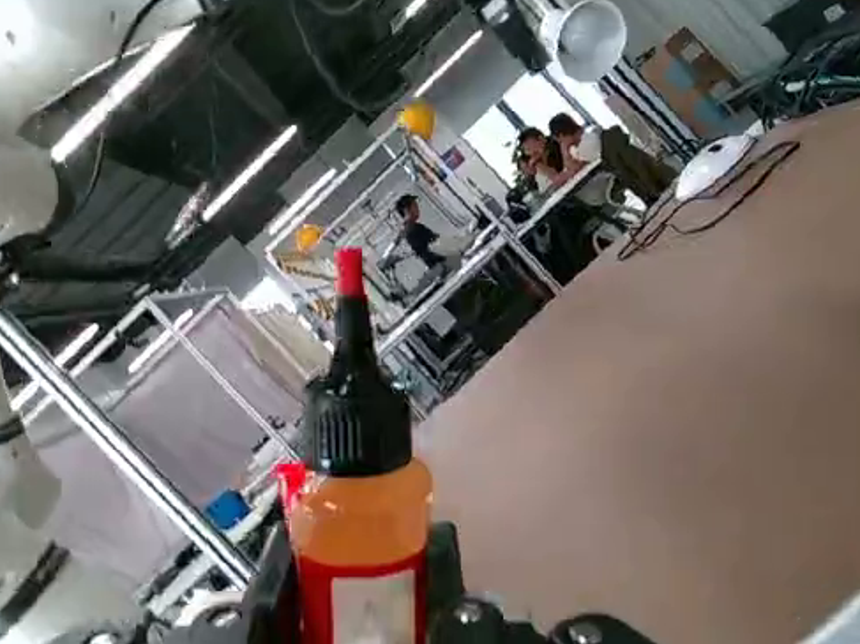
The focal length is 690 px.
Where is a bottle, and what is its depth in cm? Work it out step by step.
Pixel: (359, 510)
Opposite edges: (299, 489), (430, 494)
Span in the image = √((430 - 299)² + (494 - 489)²) = 131 px
True span ≈ 2.4 cm
Depth = focal length × true span / span in the image = 690 × 2.4 / 131 = 12.6 cm
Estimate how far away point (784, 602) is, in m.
0.285
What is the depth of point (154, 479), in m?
1.304
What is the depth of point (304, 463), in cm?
12.9
